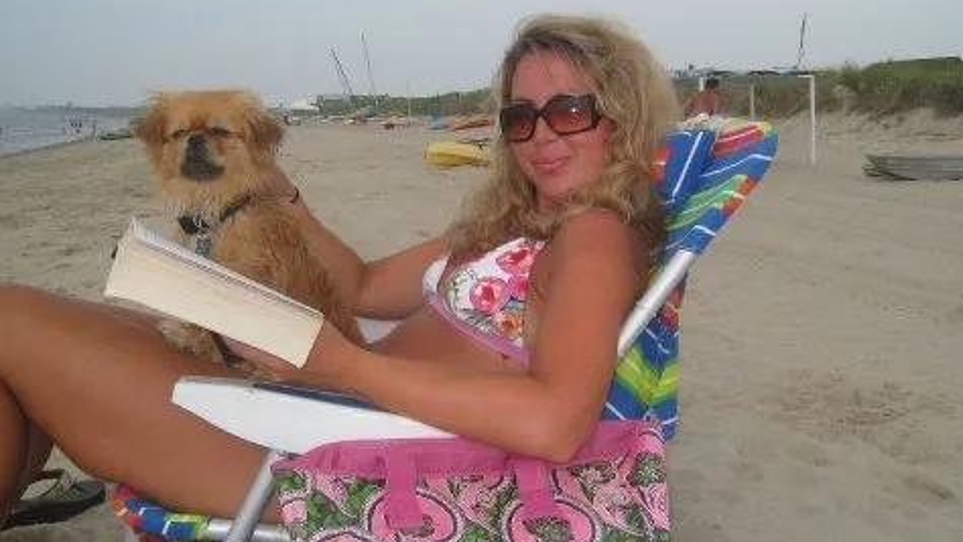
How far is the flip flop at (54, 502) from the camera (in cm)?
258.2
